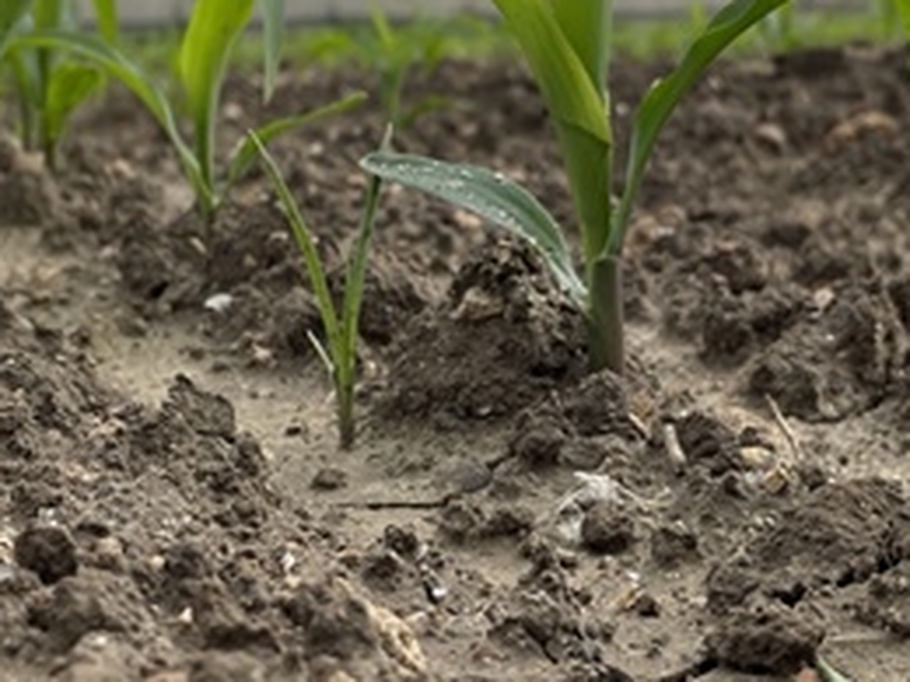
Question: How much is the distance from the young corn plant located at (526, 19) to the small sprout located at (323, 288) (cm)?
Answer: 8.9 centimetres.

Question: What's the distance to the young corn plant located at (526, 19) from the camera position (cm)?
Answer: 45.9 centimetres.

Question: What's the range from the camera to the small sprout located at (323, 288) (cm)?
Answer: 49.4 centimetres.

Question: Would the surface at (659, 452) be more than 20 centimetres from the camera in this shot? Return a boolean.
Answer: True

